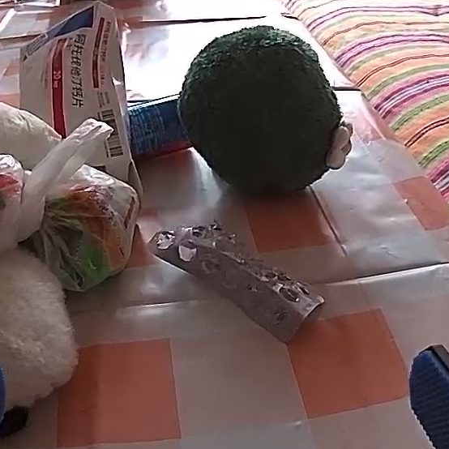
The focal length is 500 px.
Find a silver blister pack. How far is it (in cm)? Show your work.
Pixel: (236, 280)
Edges: (219, 295), (247, 254)
Span in the image = √((247 − 219)² + (295 − 254)²) = 50 px
Real span ≈ 2.7 cm
Depth = focal length × real span ÷ span in the image = 500 × 2.7 ÷ 50 = 27.0 cm
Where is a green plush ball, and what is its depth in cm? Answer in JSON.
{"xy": [260, 112], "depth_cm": 29.3}
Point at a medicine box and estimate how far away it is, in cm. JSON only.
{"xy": [78, 83], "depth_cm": 31.6}
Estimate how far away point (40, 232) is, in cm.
24.4
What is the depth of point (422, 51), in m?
0.552
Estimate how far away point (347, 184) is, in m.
0.346
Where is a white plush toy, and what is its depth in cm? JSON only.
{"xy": [1, 327], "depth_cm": 19.3}
